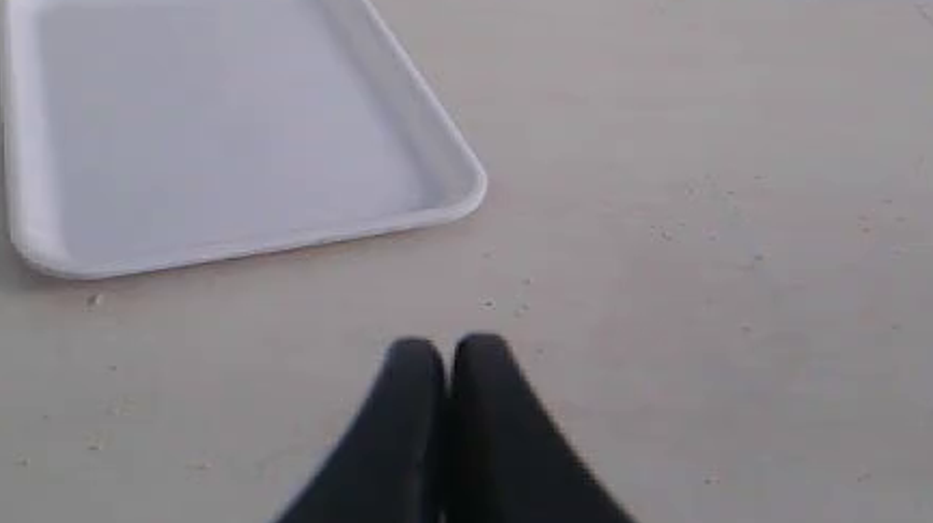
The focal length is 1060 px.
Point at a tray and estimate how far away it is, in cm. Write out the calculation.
Position in the image: (212, 115)
Edges: (3, 133), (440, 103)
Span in pixels = sqrt((440 - 3)^2 + (133 - 103)^2) = 438 px
Actual span: about 19.9 cm
Distance from the camera = focal length * actual span / span in pixels = 1060 * 19.9 / 438 = 48.2 cm
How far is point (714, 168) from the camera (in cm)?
51.6
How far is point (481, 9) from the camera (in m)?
0.64
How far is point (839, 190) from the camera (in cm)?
50.9
